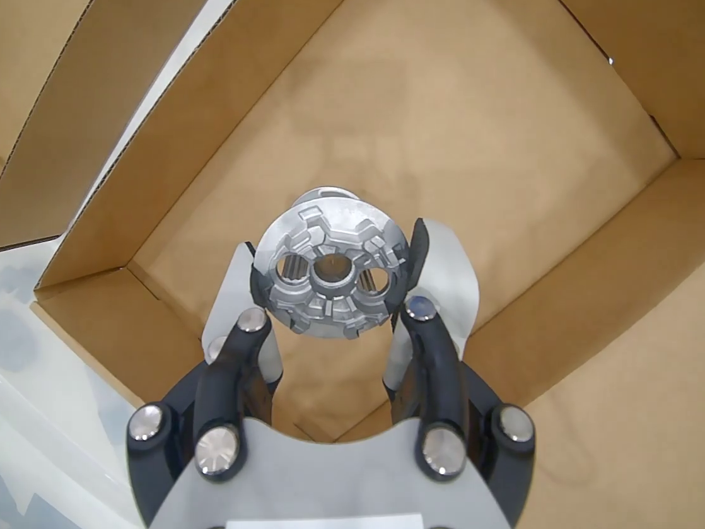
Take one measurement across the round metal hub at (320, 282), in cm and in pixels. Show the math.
Actual size: about 5.4 cm
Edge pixels: (288, 325), (377, 209)
Size in pixels = sqrt((377 - 288)^2 + (325 - 209)^2) = 146 px
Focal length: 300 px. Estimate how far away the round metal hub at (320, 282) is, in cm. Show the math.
Depth = focal length * actual size / size in pixels = 300 * 5.4 / 146 = 11.1 cm
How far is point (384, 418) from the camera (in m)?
0.208
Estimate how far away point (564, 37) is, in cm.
16.2
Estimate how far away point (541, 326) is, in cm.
17.0
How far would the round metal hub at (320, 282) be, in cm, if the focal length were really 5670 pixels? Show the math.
Depth = focal length * actual size / size in pixels = 5670 * 5.4 / 146 = 209.7 cm
